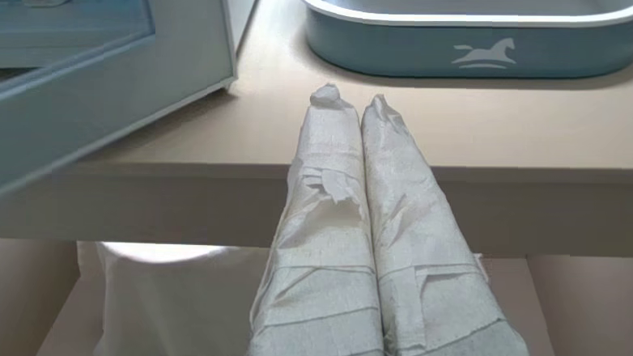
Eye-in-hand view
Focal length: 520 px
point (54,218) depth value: 46.7 cm
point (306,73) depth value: 50.8 cm
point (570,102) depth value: 45.5 cm
